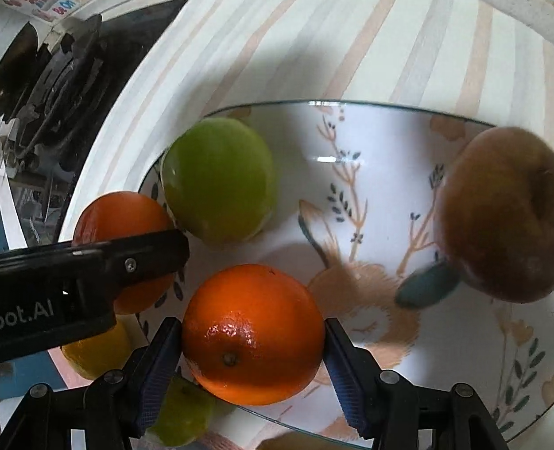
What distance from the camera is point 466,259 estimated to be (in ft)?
0.242

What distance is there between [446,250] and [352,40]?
0.512 feet

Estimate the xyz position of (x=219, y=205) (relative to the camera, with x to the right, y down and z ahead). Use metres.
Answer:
(-0.023, -0.008, 0.108)

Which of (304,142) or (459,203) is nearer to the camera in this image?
(459,203)

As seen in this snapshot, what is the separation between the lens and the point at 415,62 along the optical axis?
0.139m

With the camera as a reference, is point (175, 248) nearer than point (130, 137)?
Yes

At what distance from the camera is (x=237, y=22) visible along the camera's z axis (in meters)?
0.197

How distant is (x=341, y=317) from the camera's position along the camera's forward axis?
0.418 feet

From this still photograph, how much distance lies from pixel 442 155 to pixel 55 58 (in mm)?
558

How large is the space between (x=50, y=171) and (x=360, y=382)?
1.384 feet

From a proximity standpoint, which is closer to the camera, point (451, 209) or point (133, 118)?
point (451, 209)

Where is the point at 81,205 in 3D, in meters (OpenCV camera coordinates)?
(-0.205, -0.026, 0.236)

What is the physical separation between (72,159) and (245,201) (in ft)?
0.927

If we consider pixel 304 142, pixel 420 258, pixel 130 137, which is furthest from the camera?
pixel 130 137

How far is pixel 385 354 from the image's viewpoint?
0.116m

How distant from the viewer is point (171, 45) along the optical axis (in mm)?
225

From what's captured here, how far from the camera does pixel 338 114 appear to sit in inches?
4.96

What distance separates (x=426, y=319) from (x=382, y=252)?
0.131 feet

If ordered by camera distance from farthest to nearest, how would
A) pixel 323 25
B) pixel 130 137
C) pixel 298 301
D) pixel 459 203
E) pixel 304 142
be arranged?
1. pixel 130 137
2. pixel 323 25
3. pixel 304 142
4. pixel 298 301
5. pixel 459 203

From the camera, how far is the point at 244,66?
18.4 centimetres

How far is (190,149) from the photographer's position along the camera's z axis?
10.7 centimetres

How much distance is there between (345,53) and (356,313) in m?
0.162

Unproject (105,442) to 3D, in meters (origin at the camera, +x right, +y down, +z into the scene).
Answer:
(-0.037, 0.048, 0.037)
